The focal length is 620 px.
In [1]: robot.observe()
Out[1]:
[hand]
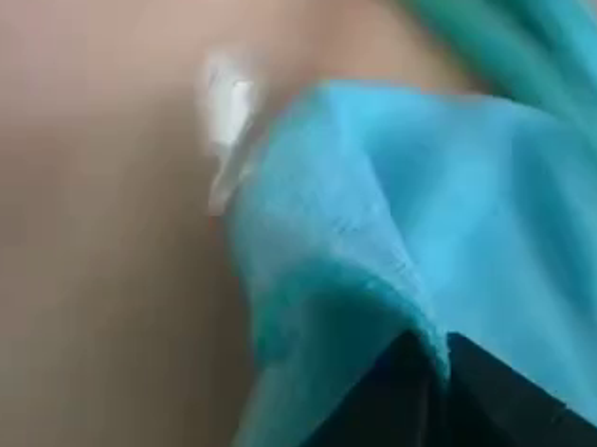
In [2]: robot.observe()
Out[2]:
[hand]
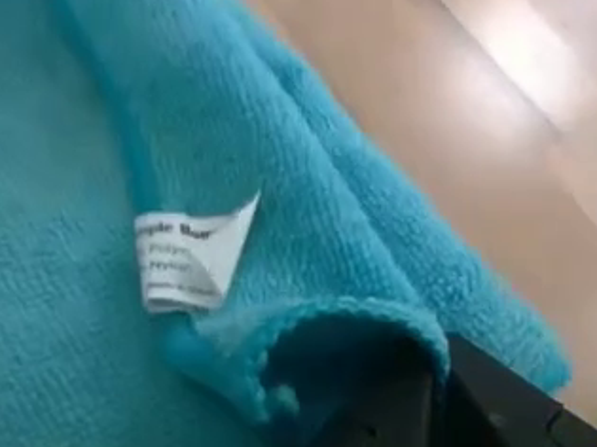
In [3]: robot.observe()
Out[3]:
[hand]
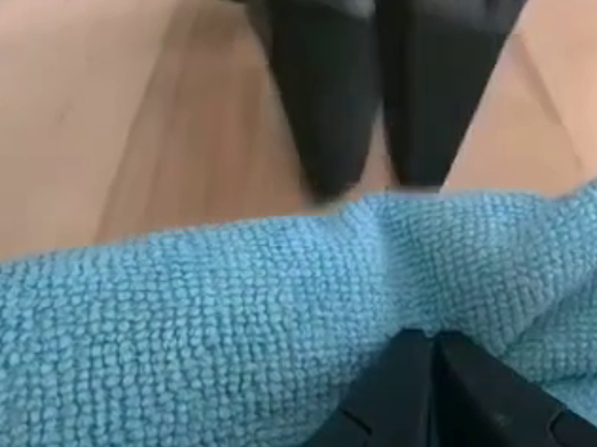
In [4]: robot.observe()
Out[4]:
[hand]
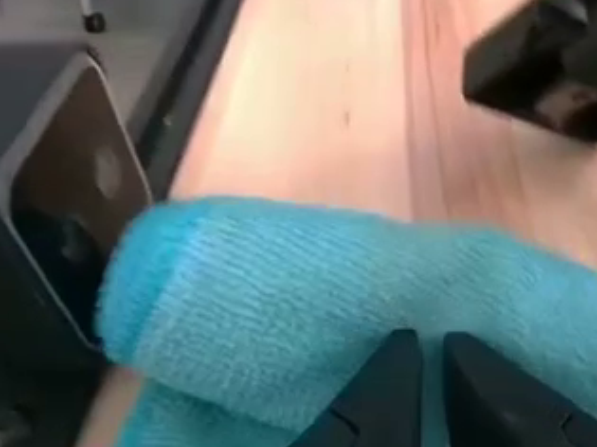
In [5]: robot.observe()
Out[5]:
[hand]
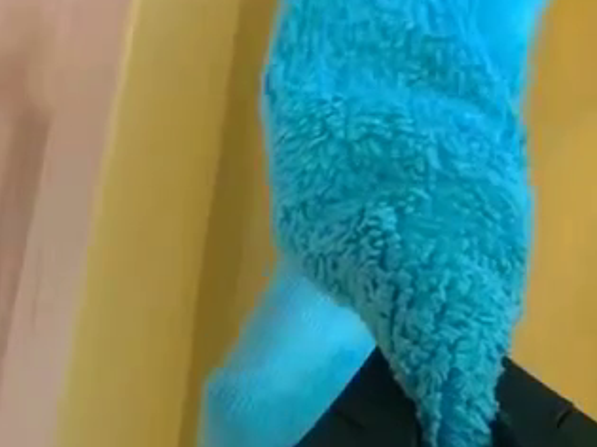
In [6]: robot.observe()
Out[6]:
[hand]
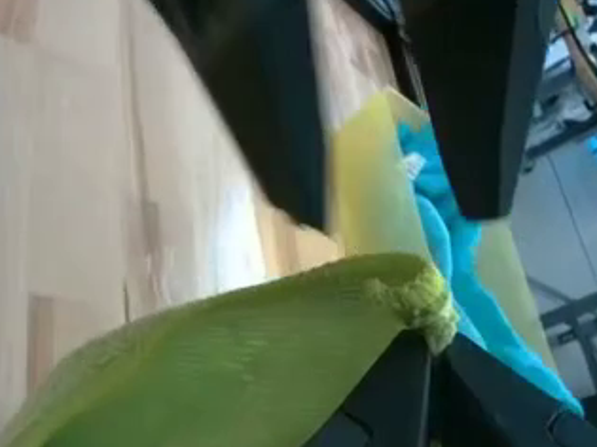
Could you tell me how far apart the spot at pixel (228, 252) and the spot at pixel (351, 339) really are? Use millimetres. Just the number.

255

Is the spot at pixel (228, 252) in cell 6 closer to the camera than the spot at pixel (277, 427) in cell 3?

no

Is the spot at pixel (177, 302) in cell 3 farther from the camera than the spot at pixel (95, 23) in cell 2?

no

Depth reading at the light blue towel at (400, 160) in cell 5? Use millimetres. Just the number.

87

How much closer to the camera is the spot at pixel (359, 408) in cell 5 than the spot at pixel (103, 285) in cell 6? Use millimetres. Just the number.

217

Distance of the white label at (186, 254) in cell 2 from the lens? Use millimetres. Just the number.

114

